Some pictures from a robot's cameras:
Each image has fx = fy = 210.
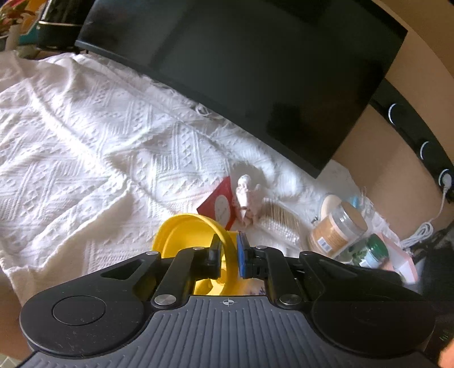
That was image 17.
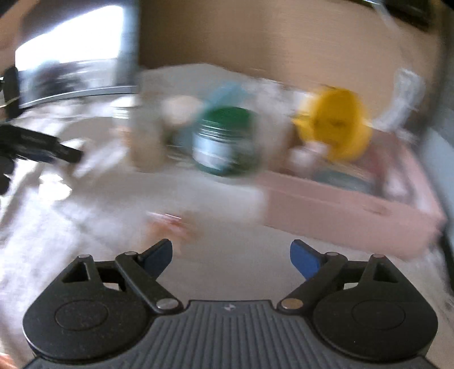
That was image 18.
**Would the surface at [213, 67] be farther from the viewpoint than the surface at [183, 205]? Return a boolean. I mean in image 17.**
True

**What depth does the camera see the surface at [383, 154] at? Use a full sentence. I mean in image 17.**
The camera depth at the surface at [383, 154] is 45.7 centimeters.

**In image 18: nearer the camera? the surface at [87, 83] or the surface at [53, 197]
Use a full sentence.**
Between the surface at [87, 83] and the surface at [53, 197], the one more in the foreground is the surface at [53, 197].

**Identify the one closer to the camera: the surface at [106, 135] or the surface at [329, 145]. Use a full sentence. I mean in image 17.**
In the depth comparison of the surface at [106, 135] and the surface at [329, 145], the closer one is the surface at [106, 135].

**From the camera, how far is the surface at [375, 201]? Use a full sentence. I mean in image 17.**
The camera is separated from the surface at [375, 201] by 51.2 centimeters.

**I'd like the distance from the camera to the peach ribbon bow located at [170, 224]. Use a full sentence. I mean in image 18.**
Looking through the camera, the peach ribbon bow located at [170, 224] is about 21.7 centimeters away.

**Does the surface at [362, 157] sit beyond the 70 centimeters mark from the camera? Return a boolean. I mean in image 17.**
False

